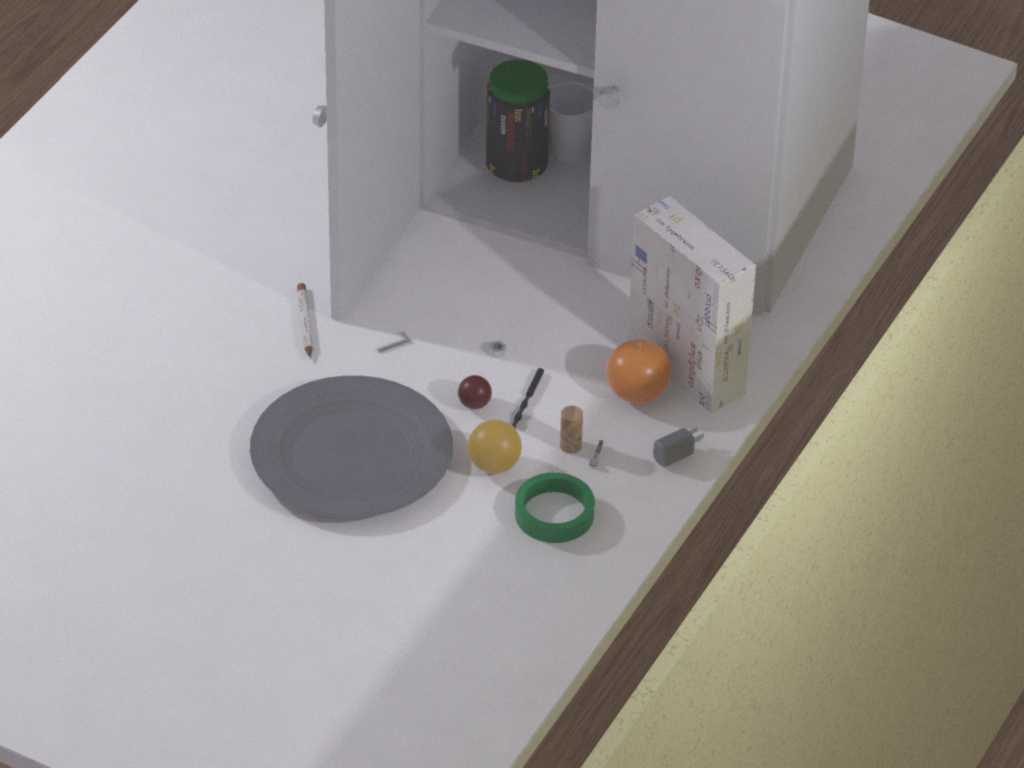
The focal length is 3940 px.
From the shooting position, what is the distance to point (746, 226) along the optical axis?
16.152 ft

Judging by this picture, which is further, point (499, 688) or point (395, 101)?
point (395, 101)

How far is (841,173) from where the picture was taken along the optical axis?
5.184m

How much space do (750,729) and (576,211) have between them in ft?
2.993

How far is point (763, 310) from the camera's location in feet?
16.472

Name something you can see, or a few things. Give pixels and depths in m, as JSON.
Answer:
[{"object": "cylinder", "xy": [571, 429], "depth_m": 4.805}, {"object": "ball", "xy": [474, 392], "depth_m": 4.858}]

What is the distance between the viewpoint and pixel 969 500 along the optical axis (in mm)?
5085

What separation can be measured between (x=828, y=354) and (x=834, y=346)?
22mm

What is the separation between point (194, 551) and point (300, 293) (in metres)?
0.460

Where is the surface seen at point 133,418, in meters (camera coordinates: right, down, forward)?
(-0.468, 0.043, 4.866)

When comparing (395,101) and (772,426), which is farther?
(772,426)

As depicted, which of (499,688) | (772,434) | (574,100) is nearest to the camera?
(499,688)

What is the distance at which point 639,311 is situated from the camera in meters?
4.919

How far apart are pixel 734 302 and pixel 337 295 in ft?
1.721

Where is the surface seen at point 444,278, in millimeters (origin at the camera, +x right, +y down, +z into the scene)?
(-87, -136, 5062)

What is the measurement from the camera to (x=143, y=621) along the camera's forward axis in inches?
181.91

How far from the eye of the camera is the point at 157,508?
15.600 ft

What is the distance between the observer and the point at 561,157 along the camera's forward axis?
520.9 cm
